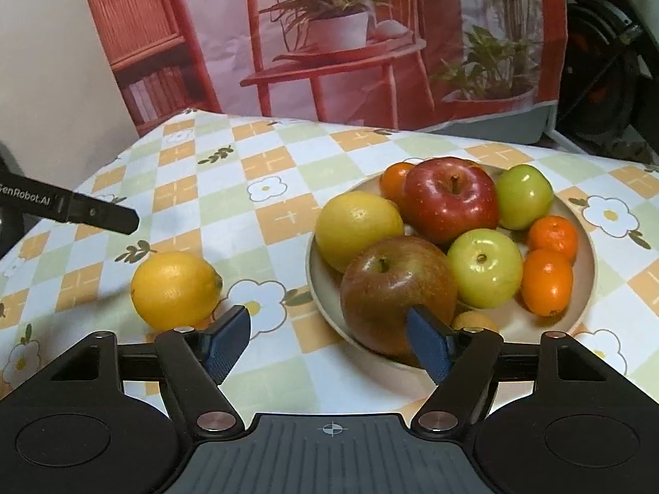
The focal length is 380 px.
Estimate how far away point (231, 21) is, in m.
0.721
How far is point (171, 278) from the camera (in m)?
0.227
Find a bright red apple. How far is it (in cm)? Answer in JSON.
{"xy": [451, 193], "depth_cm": 23.2}
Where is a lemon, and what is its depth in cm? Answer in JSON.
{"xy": [355, 228], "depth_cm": 23.0}
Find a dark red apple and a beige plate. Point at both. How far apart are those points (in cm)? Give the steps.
Dark red apple: at (396, 289), depth ≈ 17.7 cm
Beige plate: at (575, 304), depth ≈ 19.1 cm
Gap across the image ≈ 12.0 cm
Depth gap = 19.1 − 17.7 = 1.4 cm
Distance = √(gap across the image² + depth gap²) = √(12.0² + 1.4²) = 12.1 cm
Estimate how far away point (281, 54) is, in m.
0.799
